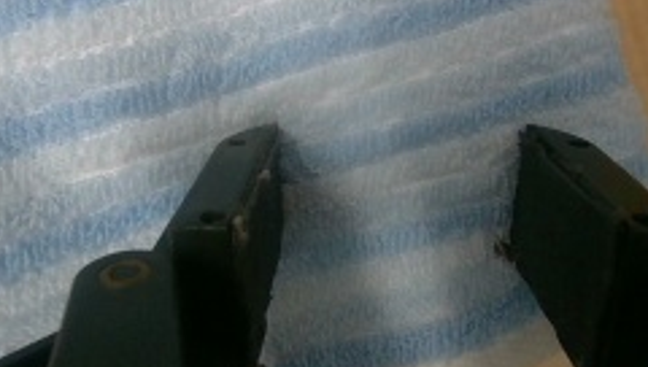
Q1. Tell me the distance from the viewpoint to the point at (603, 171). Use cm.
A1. 8.0

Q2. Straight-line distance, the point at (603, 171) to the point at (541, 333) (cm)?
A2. 4.0

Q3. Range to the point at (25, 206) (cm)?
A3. 9.6

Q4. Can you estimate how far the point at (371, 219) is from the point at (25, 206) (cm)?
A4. 5.6

